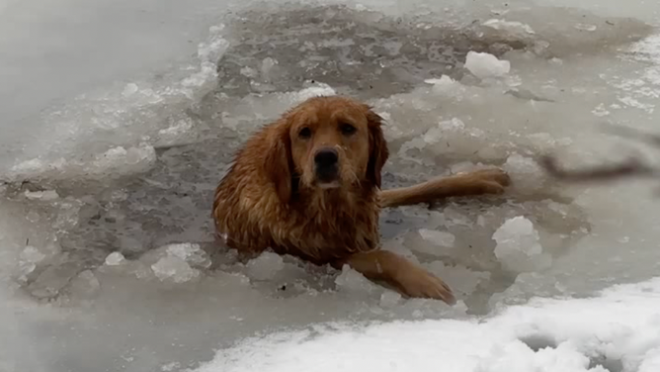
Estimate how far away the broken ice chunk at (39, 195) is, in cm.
539.5
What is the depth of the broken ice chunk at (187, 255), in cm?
482.8
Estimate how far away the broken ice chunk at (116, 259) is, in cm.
475.8
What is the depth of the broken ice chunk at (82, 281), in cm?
452.0
